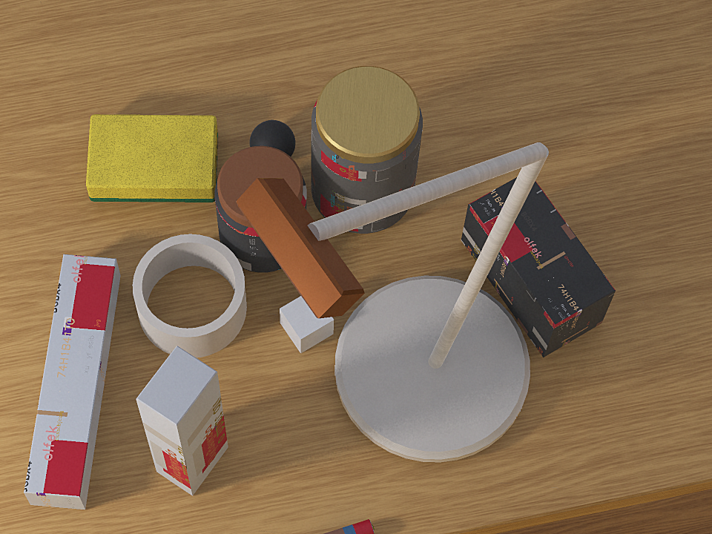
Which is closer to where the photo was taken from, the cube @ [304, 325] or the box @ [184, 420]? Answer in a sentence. The box is the nearer one.
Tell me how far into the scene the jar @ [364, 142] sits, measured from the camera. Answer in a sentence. It's roughly 1.32m from the lens.
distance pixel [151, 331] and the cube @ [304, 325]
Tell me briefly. About 0.12m apart.
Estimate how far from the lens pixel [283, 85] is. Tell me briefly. 1.50m, roughly.
